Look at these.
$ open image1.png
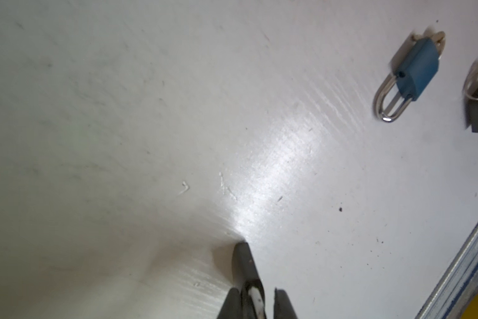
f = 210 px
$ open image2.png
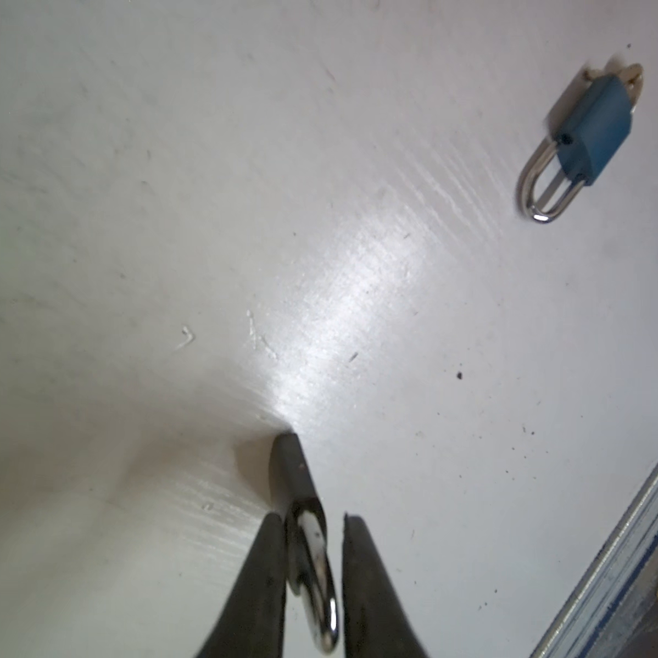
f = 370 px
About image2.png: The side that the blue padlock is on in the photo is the right.
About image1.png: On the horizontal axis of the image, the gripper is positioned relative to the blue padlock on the left.
